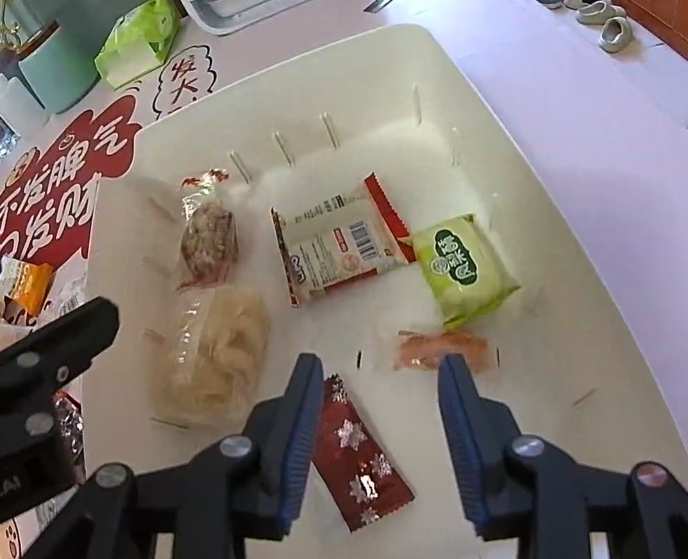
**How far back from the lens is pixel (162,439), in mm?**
221 mm

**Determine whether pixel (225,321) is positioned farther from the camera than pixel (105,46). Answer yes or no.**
No

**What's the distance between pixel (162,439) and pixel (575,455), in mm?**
227 mm

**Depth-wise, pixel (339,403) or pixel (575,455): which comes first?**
Pixel (575,455)

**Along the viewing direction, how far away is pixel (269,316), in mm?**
264 mm

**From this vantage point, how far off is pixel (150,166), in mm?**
288 mm

